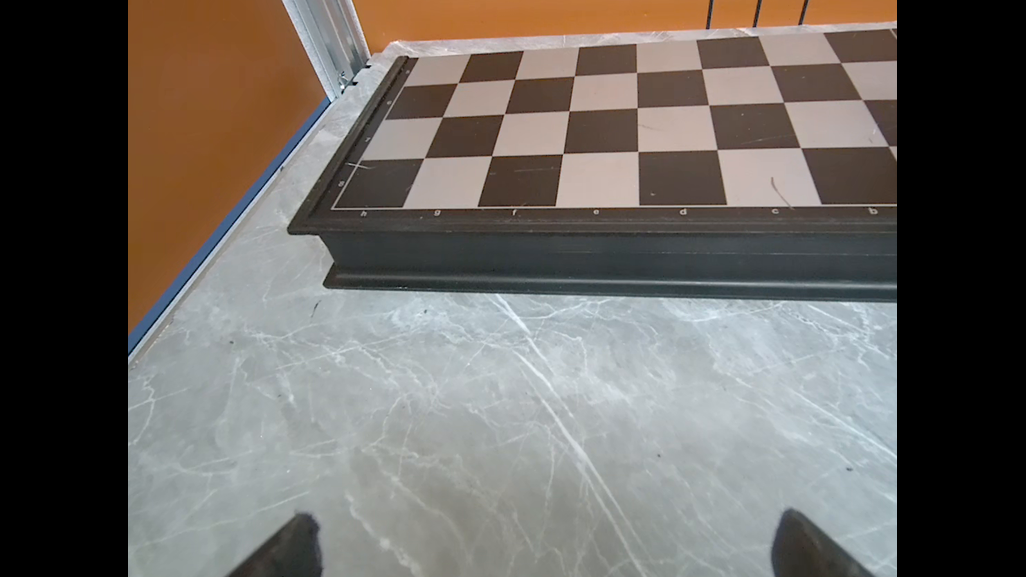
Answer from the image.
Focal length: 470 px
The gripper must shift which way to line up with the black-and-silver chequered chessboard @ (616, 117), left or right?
right
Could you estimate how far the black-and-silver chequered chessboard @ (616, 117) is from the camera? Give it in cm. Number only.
24.0
